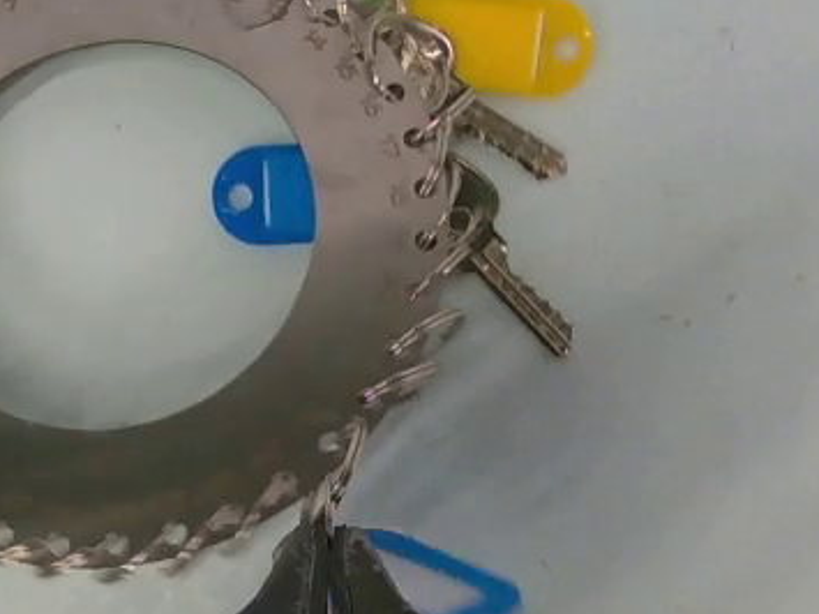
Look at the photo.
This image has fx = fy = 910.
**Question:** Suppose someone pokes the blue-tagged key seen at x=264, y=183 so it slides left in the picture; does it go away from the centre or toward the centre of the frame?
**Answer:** Away from the centre.

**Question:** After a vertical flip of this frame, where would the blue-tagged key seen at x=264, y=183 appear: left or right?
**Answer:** Left.

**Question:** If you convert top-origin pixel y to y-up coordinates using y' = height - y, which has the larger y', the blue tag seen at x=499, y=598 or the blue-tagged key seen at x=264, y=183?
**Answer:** The blue-tagged key.

